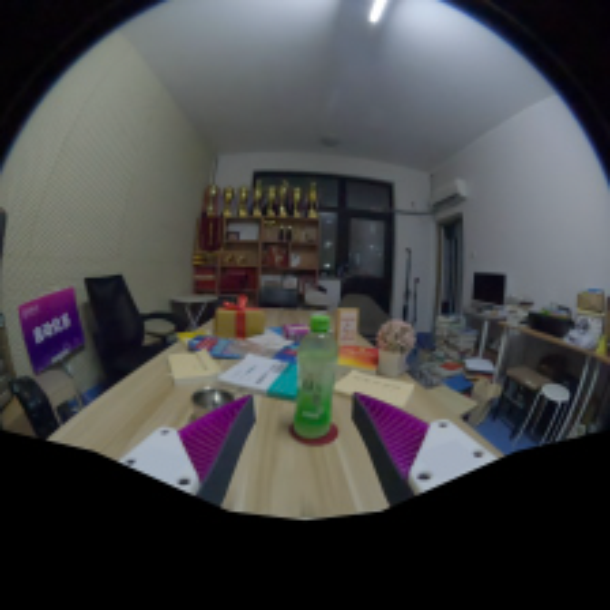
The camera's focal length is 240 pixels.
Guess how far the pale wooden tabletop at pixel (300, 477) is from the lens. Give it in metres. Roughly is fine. The distance between the lens and the pale wooden tabletop at pixel (300, 477) is 0.3 m.
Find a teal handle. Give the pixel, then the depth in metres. The camera can't see the teal handle from here.
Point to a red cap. I can't spot any red cap.
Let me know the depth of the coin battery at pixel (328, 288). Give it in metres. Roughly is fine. I'd need a view that shows the coin battery, and this one doesn't.
